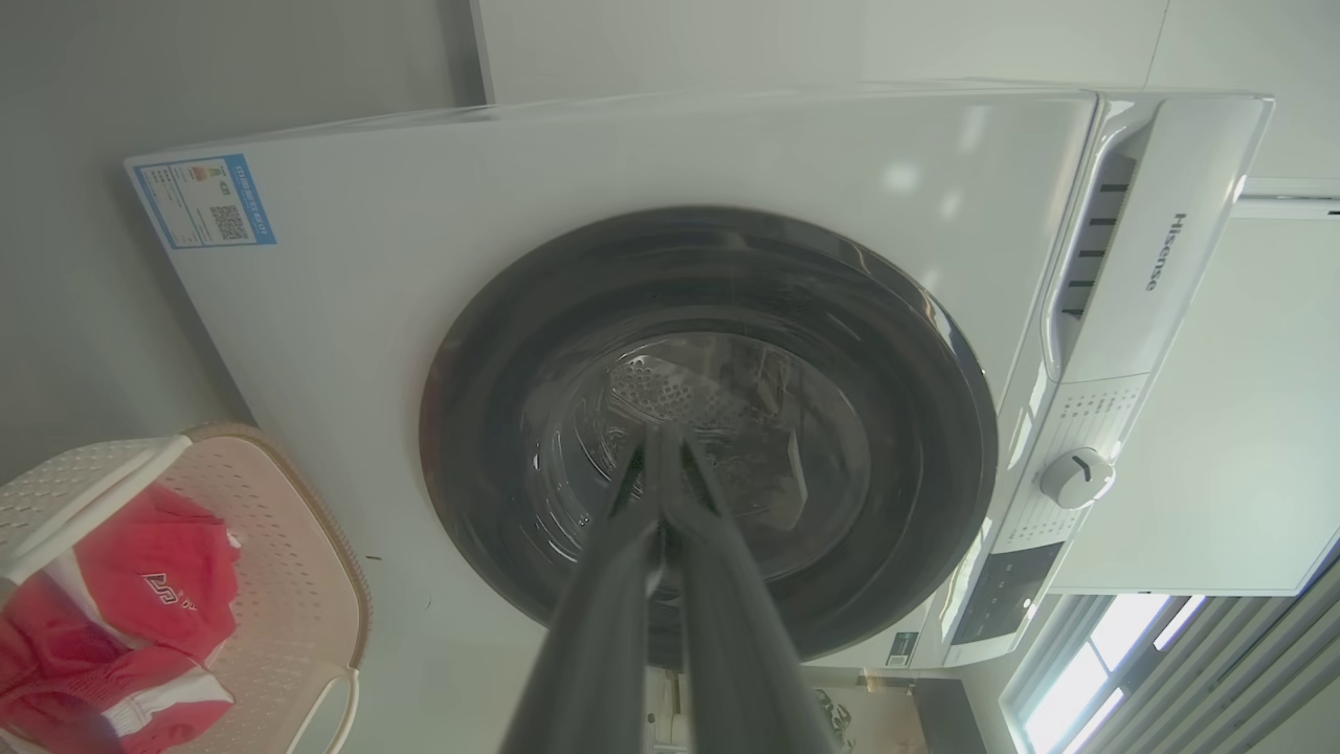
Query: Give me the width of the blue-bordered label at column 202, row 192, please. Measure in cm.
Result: roughly 6.2 centimetres
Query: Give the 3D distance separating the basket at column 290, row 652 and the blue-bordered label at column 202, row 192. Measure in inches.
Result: roughly 16.5 inches
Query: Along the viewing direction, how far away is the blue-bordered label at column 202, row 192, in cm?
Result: roughly 35.4 centimetres
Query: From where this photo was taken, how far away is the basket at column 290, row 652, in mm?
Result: roughly 484 millimetres
